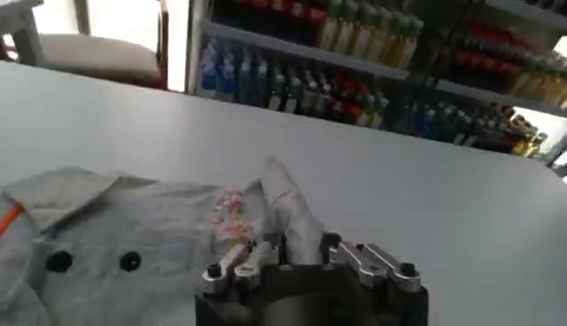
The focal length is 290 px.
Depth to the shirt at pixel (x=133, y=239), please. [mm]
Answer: 258
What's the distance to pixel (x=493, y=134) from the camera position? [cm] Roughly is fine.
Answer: 151
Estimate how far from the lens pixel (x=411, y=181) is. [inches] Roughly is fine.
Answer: 18
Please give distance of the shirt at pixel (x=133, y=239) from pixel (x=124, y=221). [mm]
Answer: 25
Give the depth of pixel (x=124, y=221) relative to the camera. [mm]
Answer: 272
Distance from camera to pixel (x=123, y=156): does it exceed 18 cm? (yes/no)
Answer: Yes
